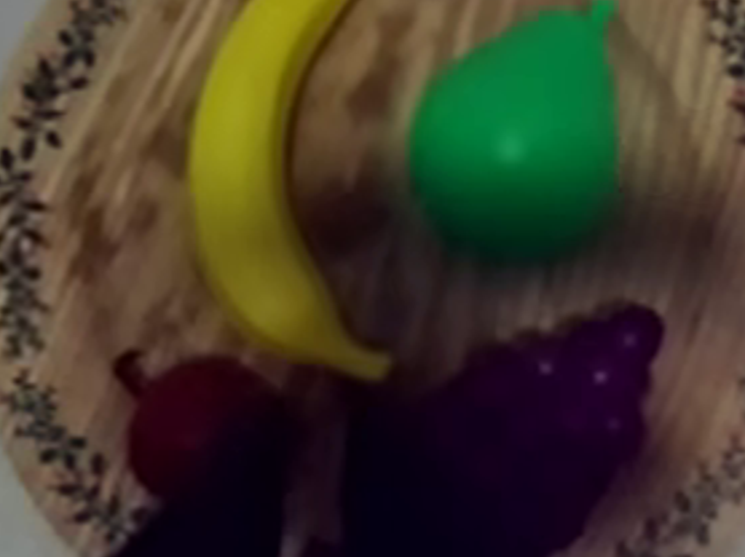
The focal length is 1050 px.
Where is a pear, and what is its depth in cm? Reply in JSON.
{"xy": [515, 121], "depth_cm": 30.3}
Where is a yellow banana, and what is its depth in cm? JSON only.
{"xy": [263, 277], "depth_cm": 32.3}
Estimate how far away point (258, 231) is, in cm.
32.5
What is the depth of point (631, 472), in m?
0.314
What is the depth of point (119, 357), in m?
0.348
